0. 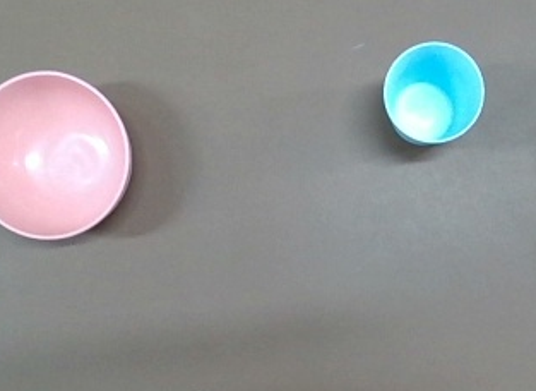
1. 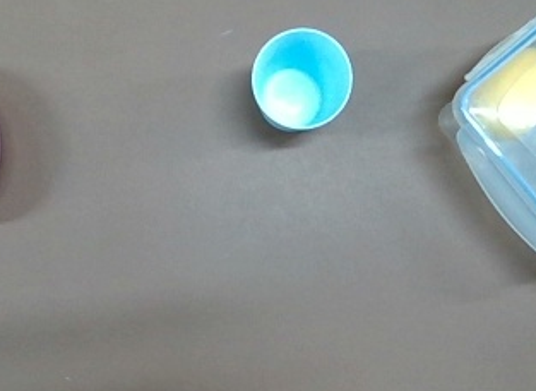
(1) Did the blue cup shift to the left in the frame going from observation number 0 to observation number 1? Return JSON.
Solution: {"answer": "yes"}
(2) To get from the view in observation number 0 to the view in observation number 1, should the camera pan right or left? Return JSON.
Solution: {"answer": "right"}
